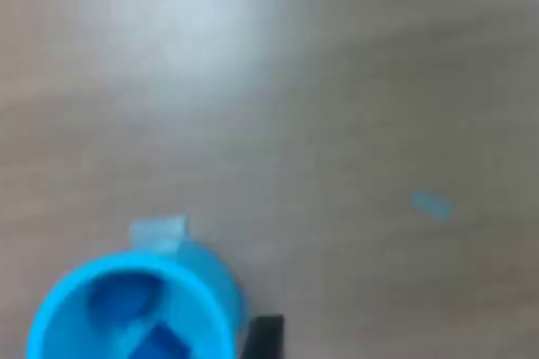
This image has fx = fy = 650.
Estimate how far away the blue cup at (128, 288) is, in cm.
35.6
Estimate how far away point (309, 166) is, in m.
0.382
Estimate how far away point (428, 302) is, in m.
0.386
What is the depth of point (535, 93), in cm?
38.2
